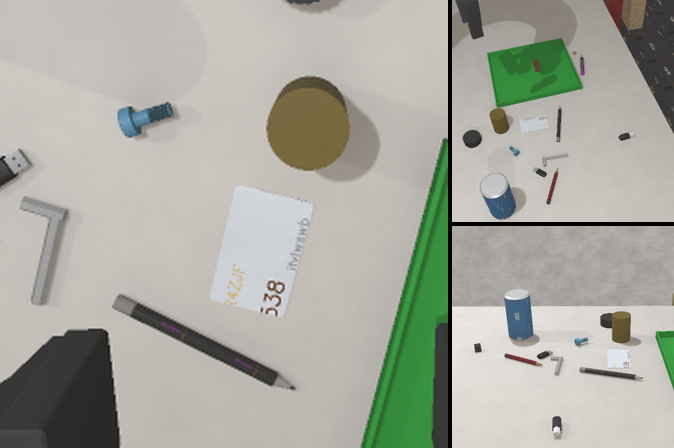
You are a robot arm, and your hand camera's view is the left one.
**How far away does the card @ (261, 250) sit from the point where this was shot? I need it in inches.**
20.7 inches or so.

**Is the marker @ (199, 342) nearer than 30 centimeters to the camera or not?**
No.

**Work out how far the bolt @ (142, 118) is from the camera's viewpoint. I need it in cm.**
49.8 centimeters or so.

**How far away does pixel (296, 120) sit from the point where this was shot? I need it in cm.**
Depth: 43.2 centimeters.

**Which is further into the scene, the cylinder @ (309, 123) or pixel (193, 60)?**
pixel (193, 60)

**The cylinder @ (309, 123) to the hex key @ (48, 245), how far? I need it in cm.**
Looks like 20.8 centimeters.

